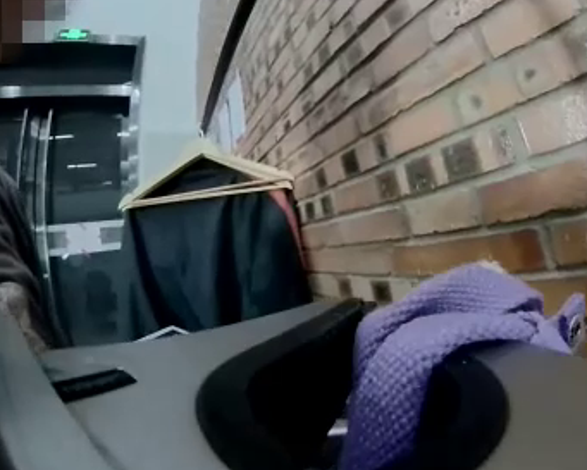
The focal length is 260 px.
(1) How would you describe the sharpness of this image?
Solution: Somewhat soft and blurry.
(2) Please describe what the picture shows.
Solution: A purple textured fabric item is draped over a dark gripper in front of a brick wall, with a black garment on a hanger and dark doors behind it.
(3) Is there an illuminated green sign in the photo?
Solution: Yes, above the doors.
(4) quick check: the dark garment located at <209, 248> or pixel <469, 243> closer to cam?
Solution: pixel <469, 243>
